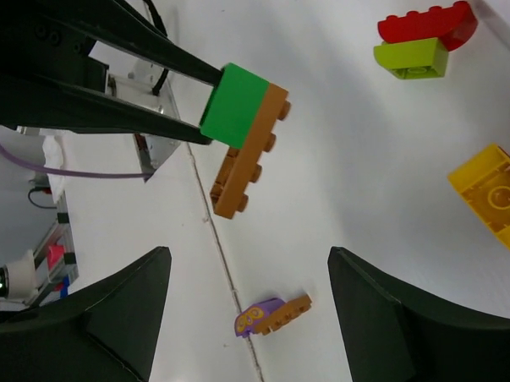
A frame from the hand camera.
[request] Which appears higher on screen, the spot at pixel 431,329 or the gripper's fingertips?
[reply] The gripper's fingertips
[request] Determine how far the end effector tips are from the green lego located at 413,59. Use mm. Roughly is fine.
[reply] 200 mm
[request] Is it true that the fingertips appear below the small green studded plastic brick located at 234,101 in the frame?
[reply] Yes
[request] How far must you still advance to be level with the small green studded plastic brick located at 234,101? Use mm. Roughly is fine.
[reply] 43 mm
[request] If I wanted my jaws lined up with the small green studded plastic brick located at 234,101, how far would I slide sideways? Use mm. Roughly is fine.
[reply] Left by 5 mm
